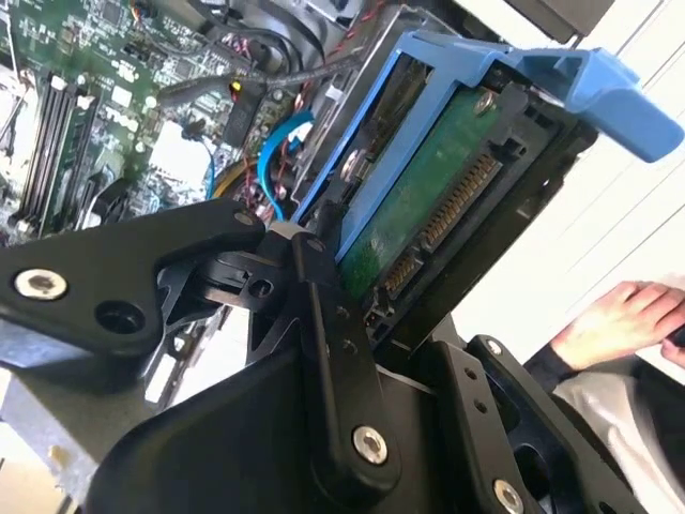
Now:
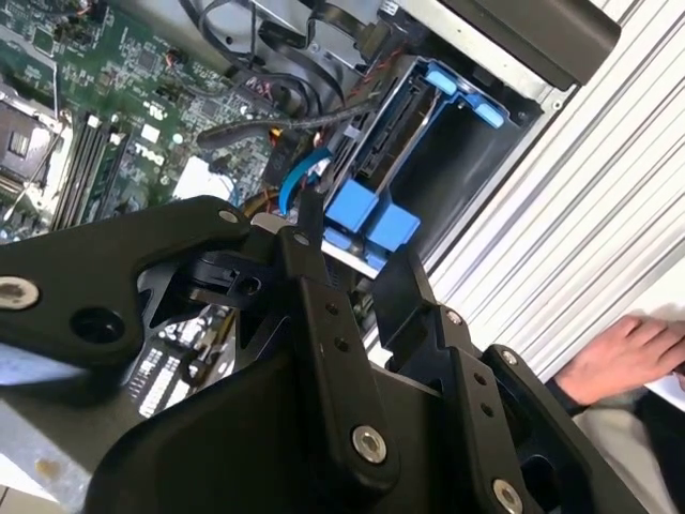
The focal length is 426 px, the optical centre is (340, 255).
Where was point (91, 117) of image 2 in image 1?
[55, 77]
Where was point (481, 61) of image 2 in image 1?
[470, 10]
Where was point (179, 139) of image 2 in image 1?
[152, 103]
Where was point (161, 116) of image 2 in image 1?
[131, 77]
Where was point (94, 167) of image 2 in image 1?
[63, 133]
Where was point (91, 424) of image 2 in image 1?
on the gripper
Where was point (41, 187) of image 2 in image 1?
[8, 155]
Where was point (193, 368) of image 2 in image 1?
[179, 341]
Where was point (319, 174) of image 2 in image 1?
[301, 139]
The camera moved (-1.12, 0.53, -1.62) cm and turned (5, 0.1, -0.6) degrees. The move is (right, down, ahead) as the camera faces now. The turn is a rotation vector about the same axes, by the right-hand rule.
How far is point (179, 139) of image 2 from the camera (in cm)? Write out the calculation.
In image 1: (152, 103)
Lens distortion: small
With the camera's turn undone = (152, 103) rotated by (-5, -0.1, 0.6) degrees = (158, 142)
Shift in x = 158 - 179 = -21 px
Pixels from centre = 158 - 340 = -182 px
Depth = (focal length · move right - pixels from centre · move ahead) / shift = (426 · (-1.12) - (-182) · (-1.62)) / (-21) = (-477.12 - 294.84) / (-21) = -771.96 / (-21) = 36.8 cm
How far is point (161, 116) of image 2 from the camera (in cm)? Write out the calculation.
In image 1: (131, 77)
Lens distortion: small
With the camera's turn undone = (131, 77) rotated by (-5, -0.1, 0.6) degrees = (138, 117)
Shift in x = 138 - 161 = -23 px
Pixels from centre = 138 - 340 = -202 px
Depth = (focal length · move right - pixels from centre · move ahead) / shift = (426 · (-1.12) - (-202) · (-1.62)) / (-23) = (-477.12 - 327.24) / (-23) = -804.36 / (-23) = 35.0 cm
